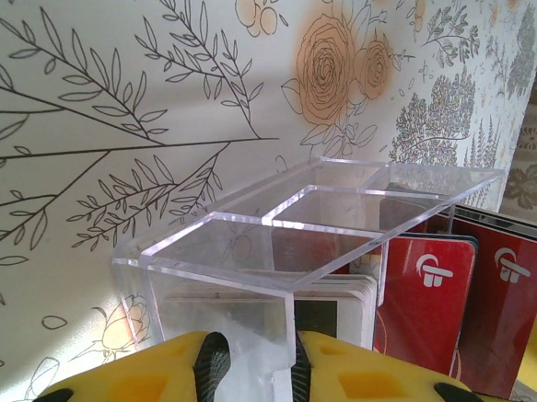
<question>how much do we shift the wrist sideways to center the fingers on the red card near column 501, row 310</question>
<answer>right 8.9cm</answer>
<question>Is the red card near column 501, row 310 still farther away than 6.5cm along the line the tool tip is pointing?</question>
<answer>nope</answer>
